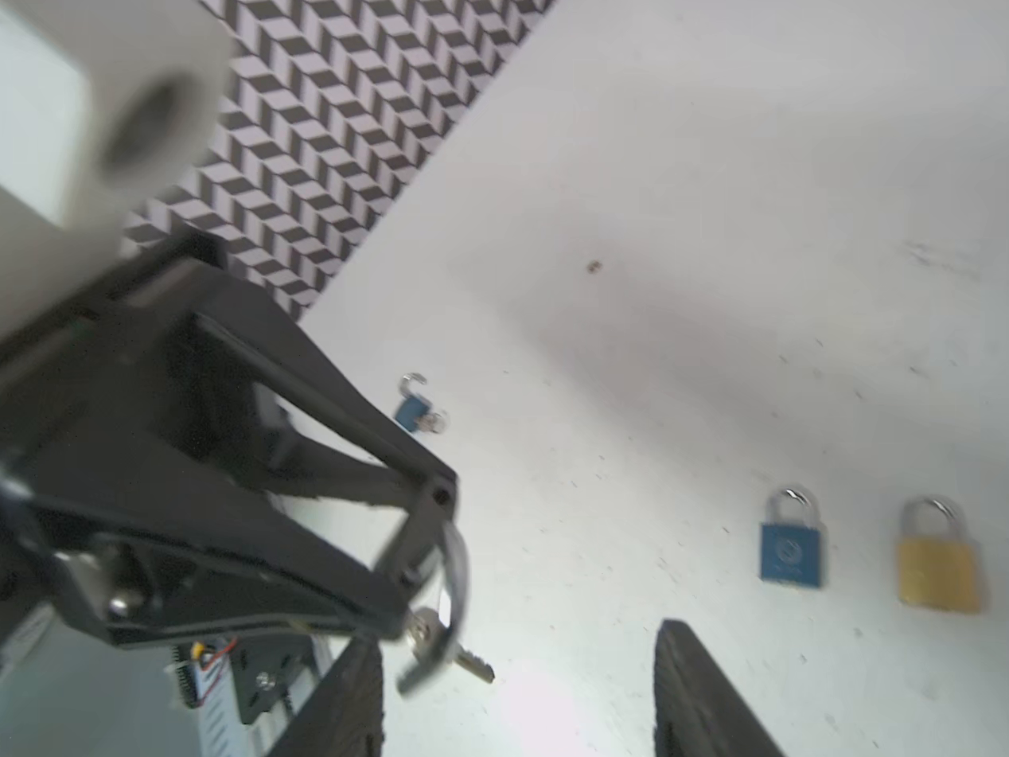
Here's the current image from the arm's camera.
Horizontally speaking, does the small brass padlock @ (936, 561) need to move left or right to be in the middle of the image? left
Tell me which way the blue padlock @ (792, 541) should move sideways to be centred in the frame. left
